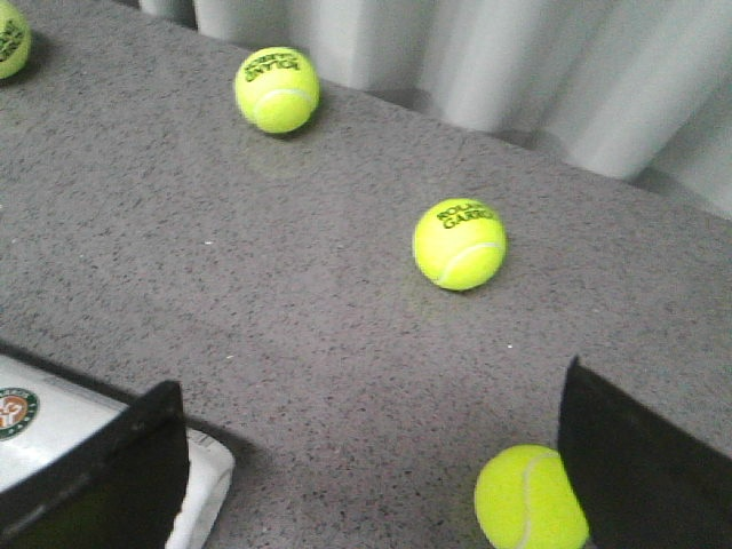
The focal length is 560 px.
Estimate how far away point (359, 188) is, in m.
0.481
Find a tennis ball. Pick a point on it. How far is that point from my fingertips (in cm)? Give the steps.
Where the fingertips would meet: at (376, 415), depth ≈ 11.7 cm
Tennis ball: at (276, 82), depth ≈ 44.6 cm
Forward = object depth - fingertip depth = 44.6 - 11.7 = 32.9 cm
Right of the fingertips ≈ -7.1 cm
Down from the fingertips ≈ -17.3 cm
Straight-line distance = sqrt(forward^2 + right^2 + down^2) = sqrt(32.9^2 + (-7.1)^2 + (-17.3)^2) = 37.8 cm
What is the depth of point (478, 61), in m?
0.472
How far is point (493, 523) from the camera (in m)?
0.327
